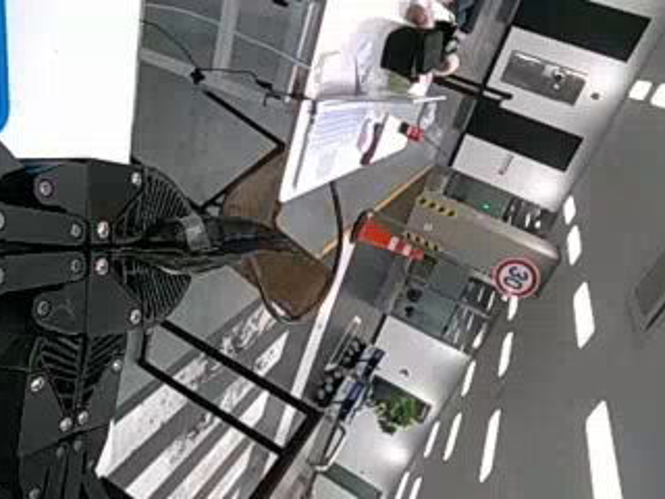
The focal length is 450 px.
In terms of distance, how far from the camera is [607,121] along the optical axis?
754.3 cm

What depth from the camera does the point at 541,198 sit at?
323.00 inches

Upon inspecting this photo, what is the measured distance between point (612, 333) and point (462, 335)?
18.261 feet

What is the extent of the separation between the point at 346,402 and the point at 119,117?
8452 millimetres

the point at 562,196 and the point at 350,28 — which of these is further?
the point at 562,196

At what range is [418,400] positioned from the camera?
9486 mm

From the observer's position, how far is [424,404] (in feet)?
31.031

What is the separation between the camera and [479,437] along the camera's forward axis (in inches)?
267.58

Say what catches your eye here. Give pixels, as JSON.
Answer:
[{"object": "packet", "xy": [235, 240]}]

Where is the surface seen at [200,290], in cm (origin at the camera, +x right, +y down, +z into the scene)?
(-75.4, 23.2, 257.2)

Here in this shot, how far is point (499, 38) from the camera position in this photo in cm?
771.0

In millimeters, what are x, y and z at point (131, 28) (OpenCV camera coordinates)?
(-210, -233, 468)

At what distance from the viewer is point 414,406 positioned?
31.061ft

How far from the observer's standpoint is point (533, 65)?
7.681 m

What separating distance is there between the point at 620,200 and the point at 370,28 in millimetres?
5561

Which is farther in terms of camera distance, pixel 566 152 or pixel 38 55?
pixel 566 152

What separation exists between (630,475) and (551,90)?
6.666 metres

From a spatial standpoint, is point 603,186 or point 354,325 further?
point 354,325
